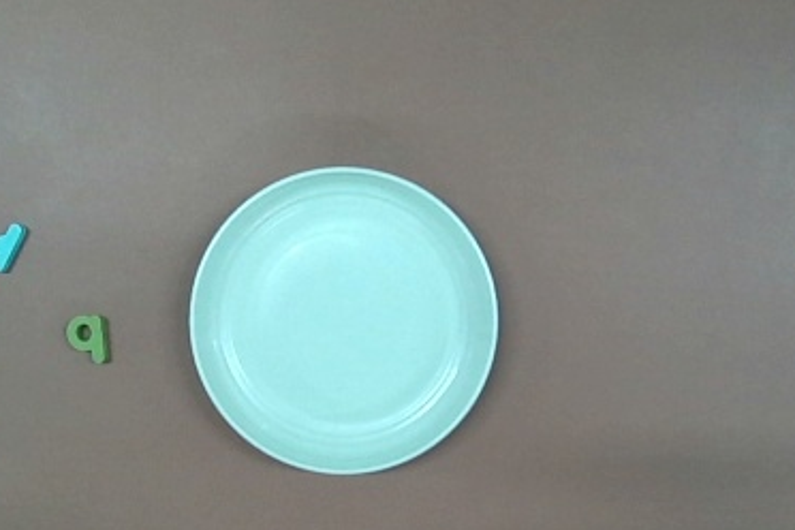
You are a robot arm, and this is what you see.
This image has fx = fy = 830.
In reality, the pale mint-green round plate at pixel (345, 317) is 19.9 cm wide.
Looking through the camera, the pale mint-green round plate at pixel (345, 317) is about 55.5 cm away.
